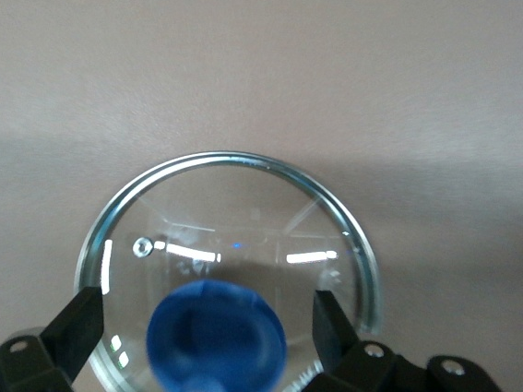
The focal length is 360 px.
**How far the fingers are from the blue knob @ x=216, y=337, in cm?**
1.3 cm

